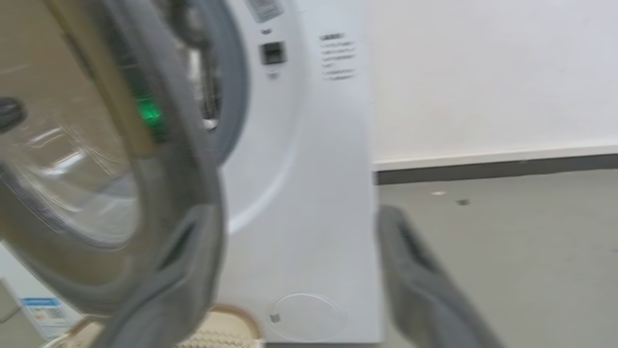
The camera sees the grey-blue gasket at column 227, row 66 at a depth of 0.432 meters.
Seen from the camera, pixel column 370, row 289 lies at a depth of 0.559 meters.
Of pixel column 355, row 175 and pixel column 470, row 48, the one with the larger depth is pixel column 470, row 48.
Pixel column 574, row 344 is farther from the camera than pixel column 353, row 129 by 0.165 meters.
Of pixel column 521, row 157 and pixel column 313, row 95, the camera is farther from pixel column 521, row 157.
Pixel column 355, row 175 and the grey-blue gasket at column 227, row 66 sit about 0.186 meters from each other.
